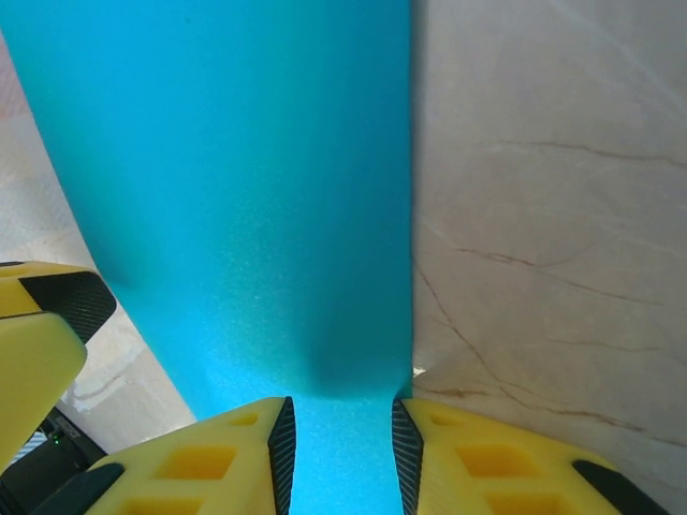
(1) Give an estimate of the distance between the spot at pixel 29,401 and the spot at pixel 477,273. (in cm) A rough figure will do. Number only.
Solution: 10
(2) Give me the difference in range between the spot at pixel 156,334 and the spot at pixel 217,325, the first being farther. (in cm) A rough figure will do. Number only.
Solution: 4
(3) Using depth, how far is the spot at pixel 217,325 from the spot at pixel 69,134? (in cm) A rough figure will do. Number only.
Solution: 7
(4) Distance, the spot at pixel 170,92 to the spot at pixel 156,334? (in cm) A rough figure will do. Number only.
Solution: 10
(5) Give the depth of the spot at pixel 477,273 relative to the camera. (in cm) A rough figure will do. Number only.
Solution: 6
